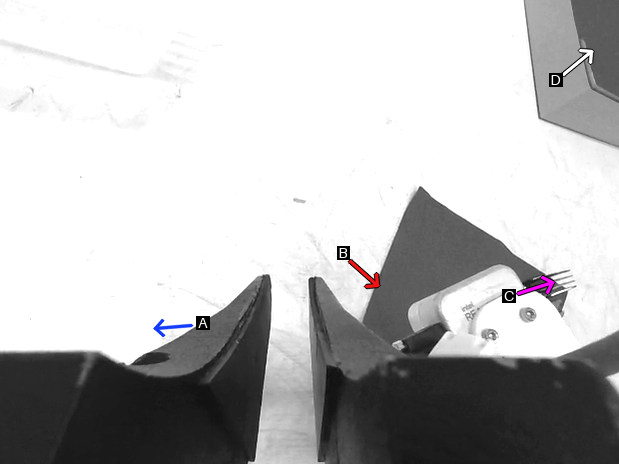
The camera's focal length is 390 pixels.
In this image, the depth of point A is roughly 253 mm.
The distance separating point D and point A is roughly 565 mm.
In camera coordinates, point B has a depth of 322 mm.
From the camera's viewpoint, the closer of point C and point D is point C.
